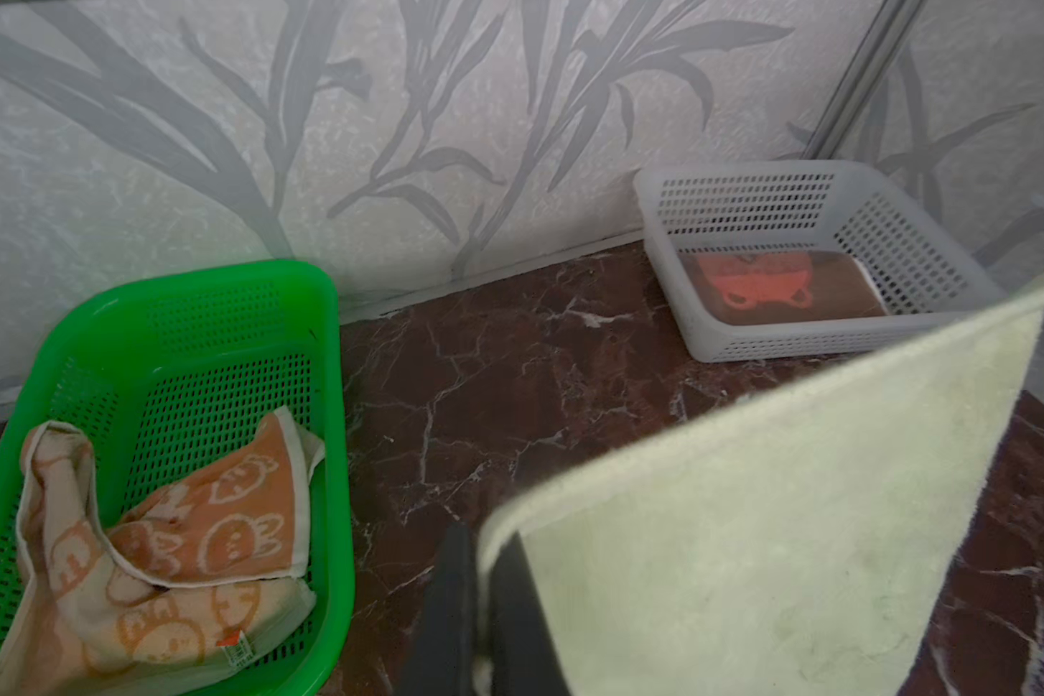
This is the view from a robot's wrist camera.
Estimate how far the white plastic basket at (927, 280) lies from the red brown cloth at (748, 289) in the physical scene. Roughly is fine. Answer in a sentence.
That's roughly 20 cm.
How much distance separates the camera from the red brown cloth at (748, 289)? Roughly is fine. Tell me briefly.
Close to 62 cm.
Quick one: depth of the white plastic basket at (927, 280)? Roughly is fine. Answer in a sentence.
Its depth is about 58 cm.
